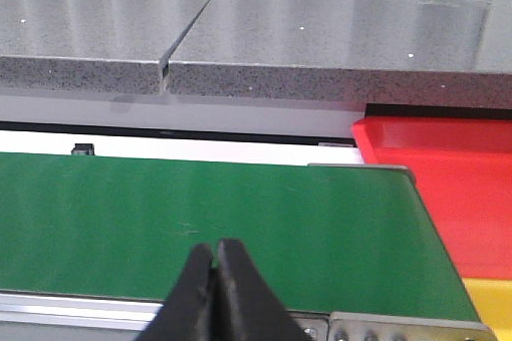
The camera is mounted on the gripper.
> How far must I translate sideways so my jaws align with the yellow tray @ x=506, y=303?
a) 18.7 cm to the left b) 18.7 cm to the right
b
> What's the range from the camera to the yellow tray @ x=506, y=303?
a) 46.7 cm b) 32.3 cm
b
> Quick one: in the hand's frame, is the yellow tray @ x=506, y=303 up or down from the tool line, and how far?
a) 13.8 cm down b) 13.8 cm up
a
